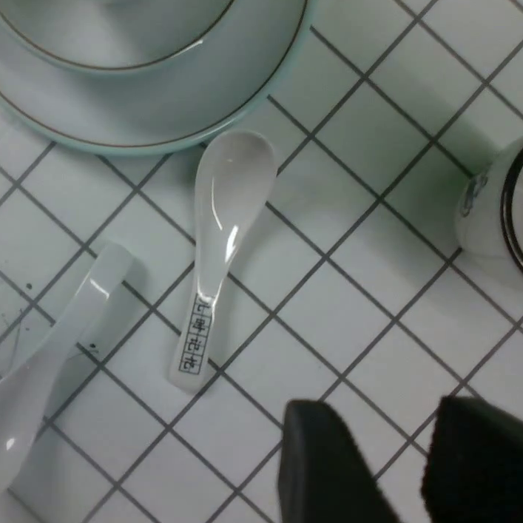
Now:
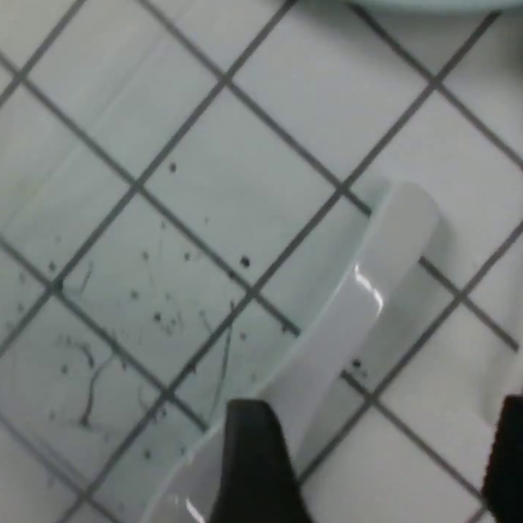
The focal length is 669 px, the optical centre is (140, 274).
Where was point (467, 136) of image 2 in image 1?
[154, 218]
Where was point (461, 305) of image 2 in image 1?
[153, 313]
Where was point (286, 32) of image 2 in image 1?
[51, 160]
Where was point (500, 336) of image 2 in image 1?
[175, 331]
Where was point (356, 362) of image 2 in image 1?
[92, 344]
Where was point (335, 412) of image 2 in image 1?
[80, 373]
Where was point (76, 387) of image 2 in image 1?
out of view
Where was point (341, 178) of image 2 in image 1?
[84, 240]
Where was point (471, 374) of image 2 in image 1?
[155, 353]
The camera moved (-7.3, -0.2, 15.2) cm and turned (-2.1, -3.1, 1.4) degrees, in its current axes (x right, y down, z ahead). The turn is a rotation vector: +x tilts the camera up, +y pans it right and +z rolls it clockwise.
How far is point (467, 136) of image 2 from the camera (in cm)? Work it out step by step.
Same point in image 1: (154, 218)
Lens distortion: small
Without the rotation = (154, 218) rotated by (2.1, 3.1, -1.4) degrees = (189, 192)
Shift in x = 189 - 467 = -278 px
Pixels from centre = 189 - 140 = 49 px
Depth = (focal length * move right - pixels from centre * move ahead) / shift = (669 * (-7.3) - 49 * 15.2) / (-278) = (-4883.7 - 744.8) / (-278) = -5628.5 / (-278) = 20.2 cm
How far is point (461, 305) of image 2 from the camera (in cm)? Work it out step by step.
Same point in image 1: (153, 313)
Lens distortion: small
Without the rotation = (153, 313) rotated by (2.1, 3.1, -1.4) degrees = (190, 288)
Shift in x = 190 - 461 = -271 px
Pixels from centre = 190 - 140 = 50 px
Depth = (focal length * move right - pixels from centre * move ahead) / shift = (669 * (-7.3) - 50 * 15.2) / (-271) = (-4883.7 - 760) / (-271) = -5643.7 / (-271) = 20.8 cm
